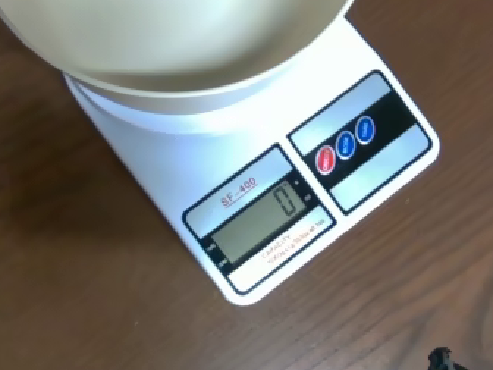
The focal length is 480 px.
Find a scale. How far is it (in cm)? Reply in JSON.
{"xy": [264, 172], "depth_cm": 26.1}
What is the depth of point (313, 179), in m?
0.263
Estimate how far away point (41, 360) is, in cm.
26.3
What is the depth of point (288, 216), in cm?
26.0
